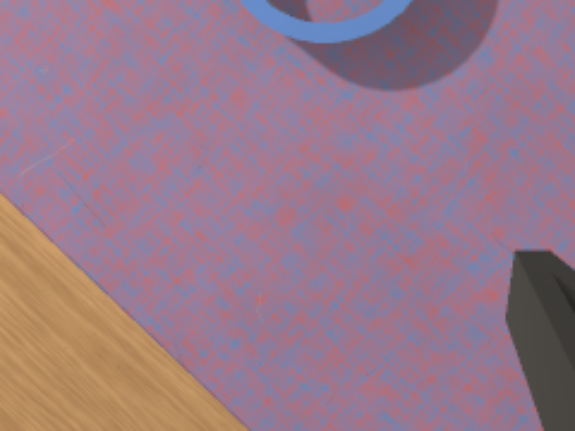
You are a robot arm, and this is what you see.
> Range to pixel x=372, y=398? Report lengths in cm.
40.1
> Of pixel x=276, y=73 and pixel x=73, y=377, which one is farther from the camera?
pixel x=73, y=377
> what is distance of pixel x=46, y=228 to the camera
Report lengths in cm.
40.6
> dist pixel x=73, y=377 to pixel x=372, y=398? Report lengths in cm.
91.8
